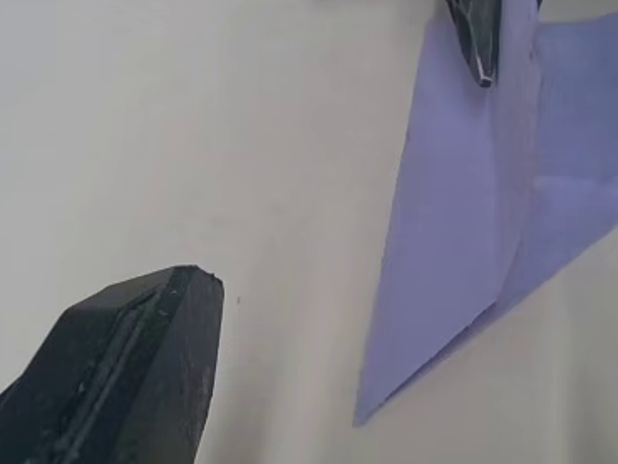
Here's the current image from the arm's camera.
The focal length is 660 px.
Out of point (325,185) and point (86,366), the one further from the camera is point (325,185).
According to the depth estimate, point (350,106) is 22.1cm from the camera.
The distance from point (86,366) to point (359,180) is 14.0cm.
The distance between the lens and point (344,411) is 15.9cm.
